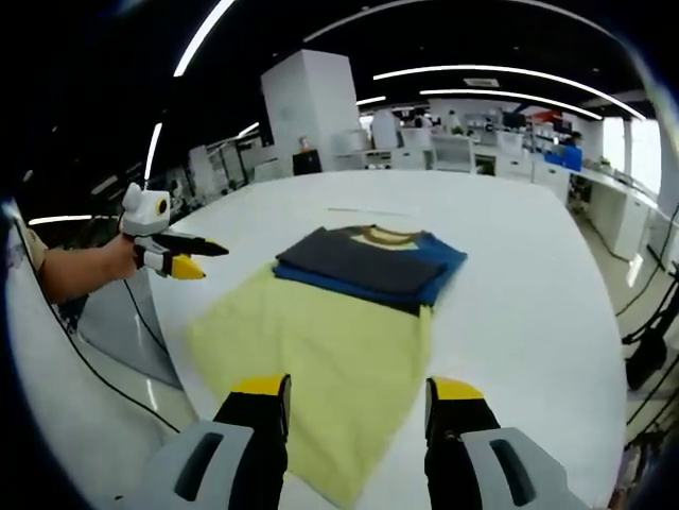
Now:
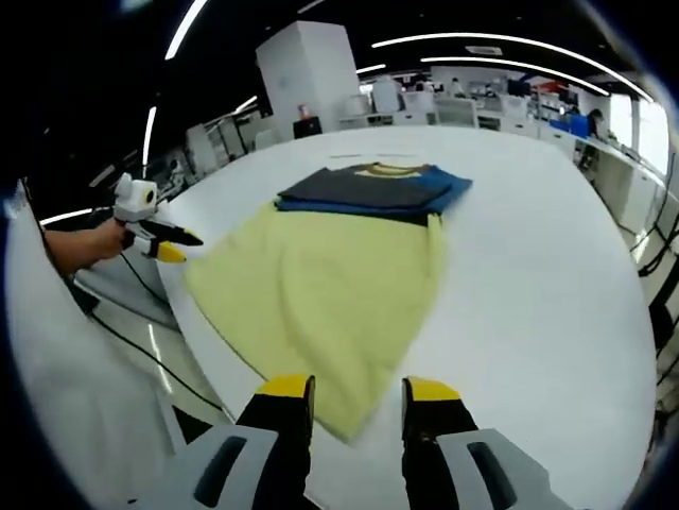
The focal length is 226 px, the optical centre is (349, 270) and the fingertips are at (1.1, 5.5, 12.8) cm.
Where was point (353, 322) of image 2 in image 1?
[346, 416]
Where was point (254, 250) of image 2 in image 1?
[252, 319]
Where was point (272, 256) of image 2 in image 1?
[269, 331]
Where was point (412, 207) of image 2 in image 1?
[405, 294]
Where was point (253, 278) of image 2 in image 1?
[253, 357]
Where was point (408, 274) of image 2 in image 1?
[397, 373]
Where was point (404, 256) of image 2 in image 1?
[395, 353]
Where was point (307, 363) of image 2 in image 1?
[304, 445]
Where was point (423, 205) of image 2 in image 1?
[417, 293]
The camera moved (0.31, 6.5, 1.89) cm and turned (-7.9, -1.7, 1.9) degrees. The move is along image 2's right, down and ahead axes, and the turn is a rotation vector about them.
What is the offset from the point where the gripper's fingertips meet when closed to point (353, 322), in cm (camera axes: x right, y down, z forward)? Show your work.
Match in image 1: (346, 416)
Lens distortion: too large to triangulate
Depth by eye ≈ 16.7 cm
Right of the camera = (x − centre x) × depth ÷ focal length = (353 − 349) × 16.7 ÷ 226 = 0.3 cm
Down from the camera = (y − centre y) × depth ÷ focal length = (322 − 270) × 16.7 ÷ 226 = 3.8 cm
From the fingertips = (right, down, depth) − fingertips = (0.3, 3.8, 16.7) − (1.1, 5.5, 12.8) = (-0.8, -1.7, 3.9) cm
Would the fingertips close on that exact spot? no
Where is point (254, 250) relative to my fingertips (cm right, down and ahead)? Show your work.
Match in image 1: (252, 319)
Lens distortion: too large to triangulate
Depth by eye ≈ 28.8 cm
Right of the camera ≈ -13.0 cm
Down from the camera ≈ -2.8 cm
From the fingertips = (right, down, depth) − fingertips = (-13.0, -2.8, 28.8) − (1.1, 5.5, 12.8) = (-14.1, -8.3, 16.0) cm
Would the fingertips close on that exact spot? no
